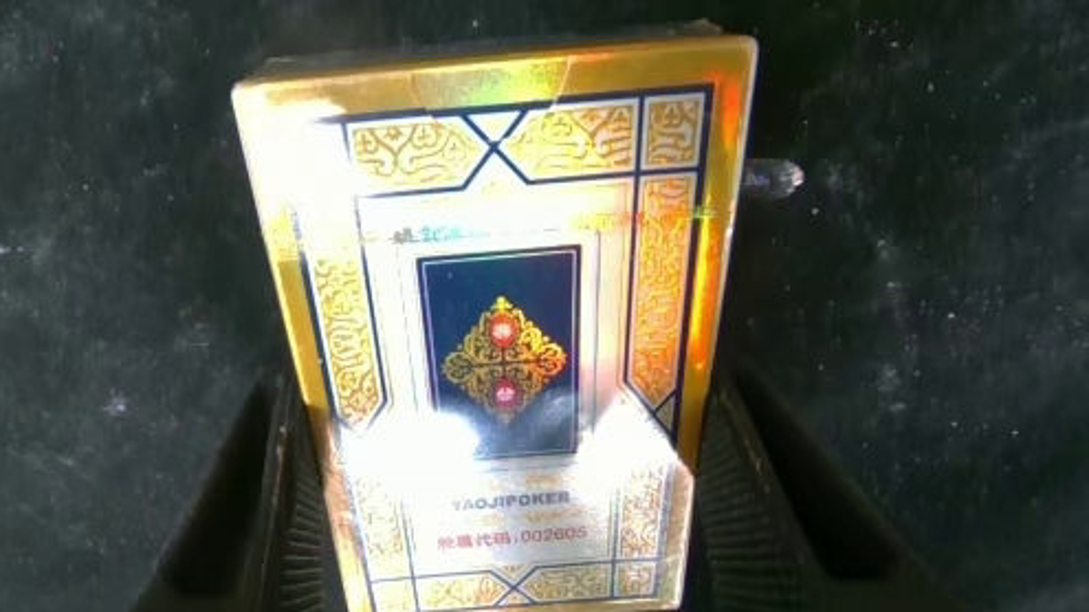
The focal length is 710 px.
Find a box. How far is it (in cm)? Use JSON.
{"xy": [496, 190], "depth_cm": 9.1}
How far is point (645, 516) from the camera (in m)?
0.121
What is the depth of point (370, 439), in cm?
11.2
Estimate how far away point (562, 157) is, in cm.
8.9
